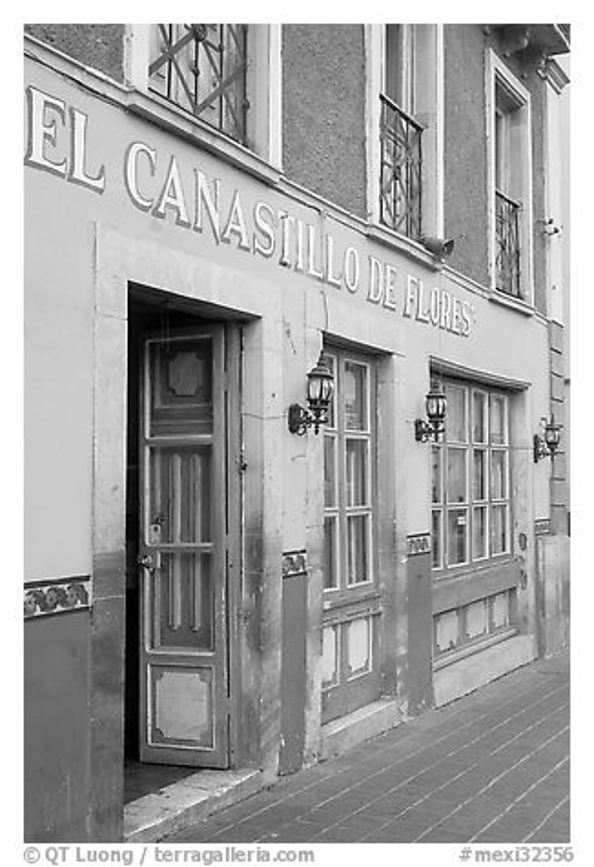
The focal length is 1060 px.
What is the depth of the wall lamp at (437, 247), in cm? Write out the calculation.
Edge pixels: (419, 242), (454, 245)
True size ≈ 27.4 cm
Size in the image = √((454 - 419)² + (245 - 242)²) = 35 px
Distance = focal length × true size / size in the image = 1060 × 27.4 / 35 = 829.8 cm
